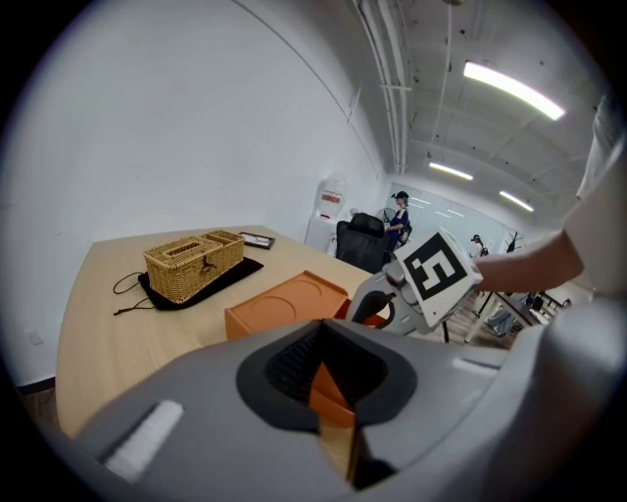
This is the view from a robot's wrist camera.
the surface at (443, 286)-the surface at (347, 205) closer to camera: The surface at (443, 286)
depth to the surface at (324, 228): 5.1 feet
estimated 3D distance, the surface at (339, 194) to the surface at (324, 228): 1.3 feet
the surface at (425, 185) distance from lens: 12.3 feet
more remote of the surface at (313, 304) and the surface at (339, 194): The surface at (339, 194)
camera depth of the surface at (325, 208): 5.0 feet
